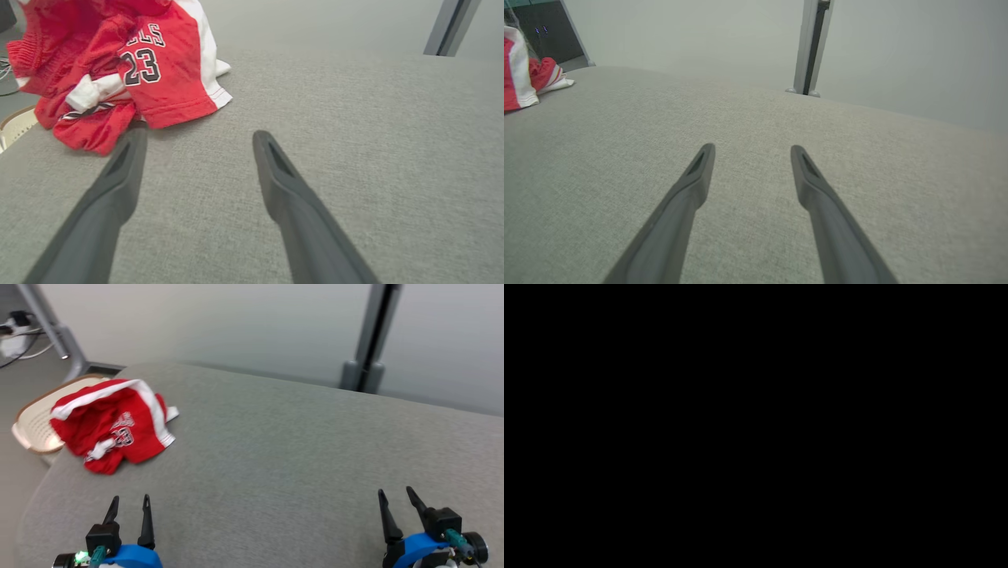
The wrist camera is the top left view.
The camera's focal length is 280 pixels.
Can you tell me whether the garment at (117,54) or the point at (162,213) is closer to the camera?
the point at (162,213)

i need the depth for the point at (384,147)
24.5 centimeters

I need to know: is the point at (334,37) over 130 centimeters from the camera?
nope

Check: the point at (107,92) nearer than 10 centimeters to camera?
nope

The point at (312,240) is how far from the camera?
7.0 centimeters

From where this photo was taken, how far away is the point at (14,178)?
21.6 centimeters

